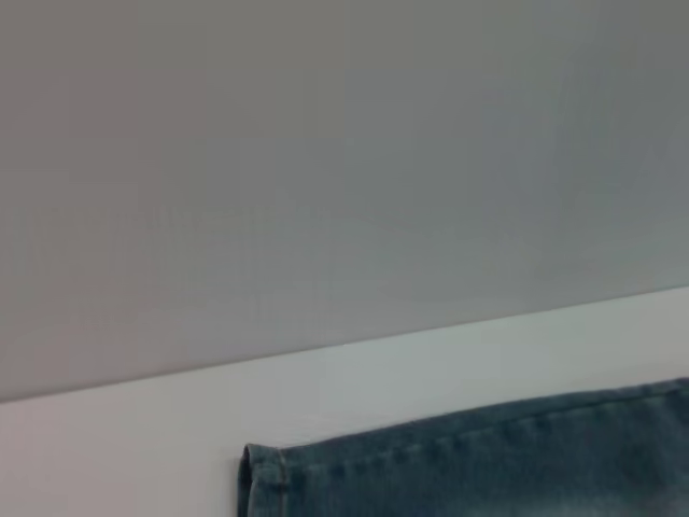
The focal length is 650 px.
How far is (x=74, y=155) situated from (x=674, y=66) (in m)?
0.326

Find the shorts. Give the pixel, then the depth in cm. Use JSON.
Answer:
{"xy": [463, 464], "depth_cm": 34.4}

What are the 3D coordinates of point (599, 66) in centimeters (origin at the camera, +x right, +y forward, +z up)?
(14.3, 36.1, 10.7)

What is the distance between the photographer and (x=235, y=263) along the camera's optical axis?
0.371 meters

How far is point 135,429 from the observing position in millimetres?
366

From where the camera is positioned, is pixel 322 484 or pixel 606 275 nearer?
pixel 322 484

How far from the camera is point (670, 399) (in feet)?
1.266

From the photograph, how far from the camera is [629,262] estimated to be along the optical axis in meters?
0.455

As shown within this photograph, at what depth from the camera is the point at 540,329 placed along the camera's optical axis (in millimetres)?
451

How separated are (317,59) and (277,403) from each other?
19.4cm

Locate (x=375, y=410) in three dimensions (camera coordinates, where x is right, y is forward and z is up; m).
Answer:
(0.022, 0.381, -0.087)

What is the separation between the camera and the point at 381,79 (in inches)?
13.10

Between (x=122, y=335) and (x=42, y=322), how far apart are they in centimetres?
4.2

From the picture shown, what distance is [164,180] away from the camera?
1.092 ft

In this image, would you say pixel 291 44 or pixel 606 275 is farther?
pixel 606 275

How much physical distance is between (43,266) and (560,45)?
29.3 cm

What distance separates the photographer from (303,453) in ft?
1.128
